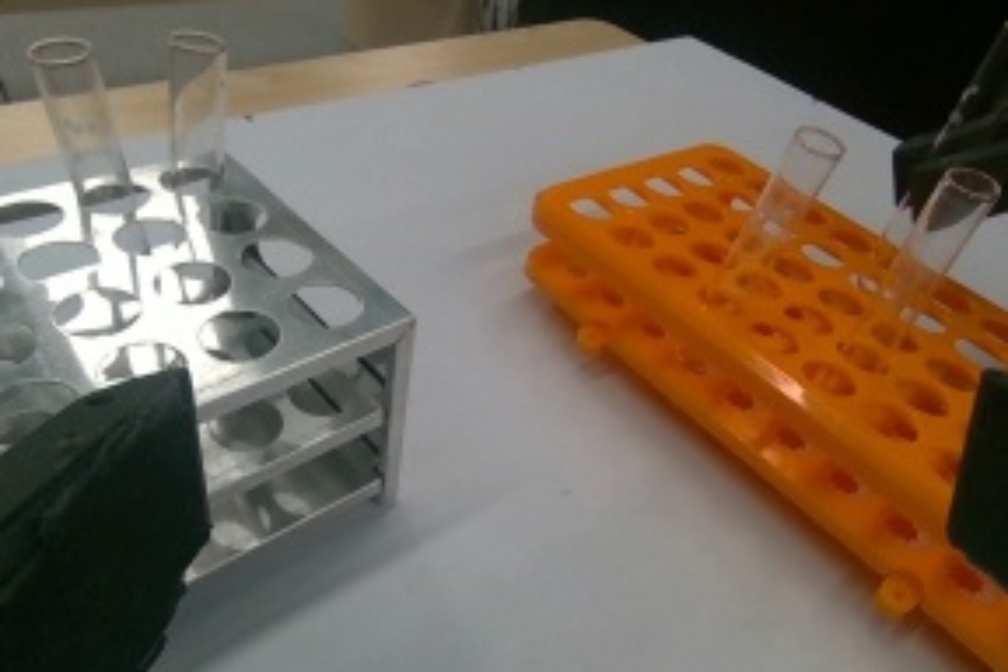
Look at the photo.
Looking through the camera, the test tube @ (68,75) is about 18.4 centimetres away.
Measured from the camera, the orange rack is 23.0 centimetres away.
To grasp the test tube @ (68,75), the gripper must open about 1.4 centimetres.
